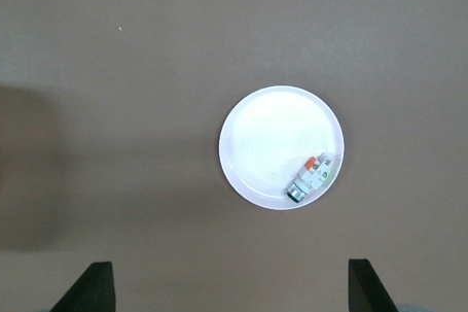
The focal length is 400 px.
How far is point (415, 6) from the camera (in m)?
0.587
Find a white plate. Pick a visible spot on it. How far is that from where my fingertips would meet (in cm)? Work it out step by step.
Where the fingertips would meet: at (231, 268), depth ≈ 16.4 cm
White plate: at (281, 126), depth ≈ 60.0 cm
Ahead = object depth − fingertip depth = 60.0 − 16.4 = 43.6 cm
Right of the fingertips ≈ 4.7 cm
Down from the fingertips ≈ -5.5 cm
Total distance = √(ahead² + right² + down²) = √(43.6² + 4.7² + (-5.5)²) = 44.2 cm
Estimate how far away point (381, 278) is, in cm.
62.3
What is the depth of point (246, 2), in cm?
58.7
